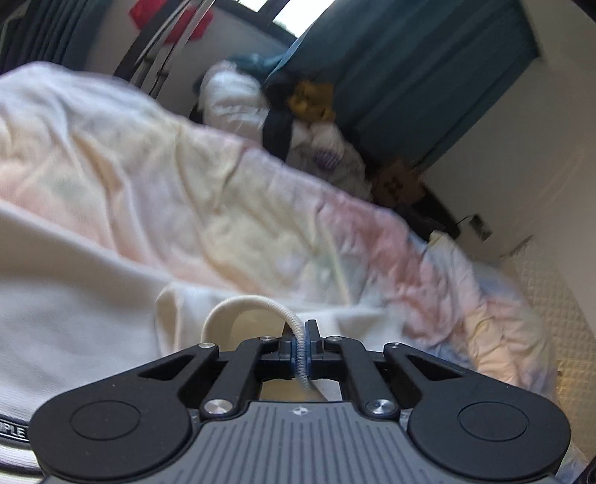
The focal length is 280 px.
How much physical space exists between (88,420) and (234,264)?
0.830ft

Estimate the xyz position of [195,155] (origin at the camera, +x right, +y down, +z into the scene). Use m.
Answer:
(-0.144, -0.145, 0.351)

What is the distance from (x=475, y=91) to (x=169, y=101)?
208.9 cm

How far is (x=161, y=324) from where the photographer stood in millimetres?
179

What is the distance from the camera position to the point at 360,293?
0.452m

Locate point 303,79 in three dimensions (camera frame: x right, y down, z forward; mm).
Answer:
(22, -855, 1136)

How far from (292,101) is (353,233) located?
0.827 m

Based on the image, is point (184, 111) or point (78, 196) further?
point (184, 111)

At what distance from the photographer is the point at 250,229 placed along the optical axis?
357mm

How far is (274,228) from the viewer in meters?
0.392

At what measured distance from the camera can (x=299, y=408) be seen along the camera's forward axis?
0.202 ft

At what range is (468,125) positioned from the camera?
1767 mm

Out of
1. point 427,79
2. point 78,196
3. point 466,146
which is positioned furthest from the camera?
point 466,146

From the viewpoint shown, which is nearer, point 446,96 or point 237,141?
point 237,141

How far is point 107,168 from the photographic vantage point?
226mm

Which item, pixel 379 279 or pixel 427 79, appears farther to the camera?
pixel 427 79

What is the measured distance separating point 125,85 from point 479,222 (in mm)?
2050

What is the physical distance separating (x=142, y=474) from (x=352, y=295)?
403 millimetres

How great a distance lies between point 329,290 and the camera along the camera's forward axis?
0.396 m

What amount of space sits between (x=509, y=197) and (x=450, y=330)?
150.1 centimetres

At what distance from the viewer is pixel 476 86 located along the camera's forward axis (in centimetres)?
149.6

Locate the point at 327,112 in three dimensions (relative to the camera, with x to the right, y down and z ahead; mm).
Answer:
(125, -638, 1094)

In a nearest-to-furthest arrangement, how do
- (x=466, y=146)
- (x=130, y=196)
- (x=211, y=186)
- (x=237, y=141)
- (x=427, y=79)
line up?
(x=130, y=196) → (x=211, y=186) → (x=237, y=141) → (x=427, y=79) → (x=466, y=146)
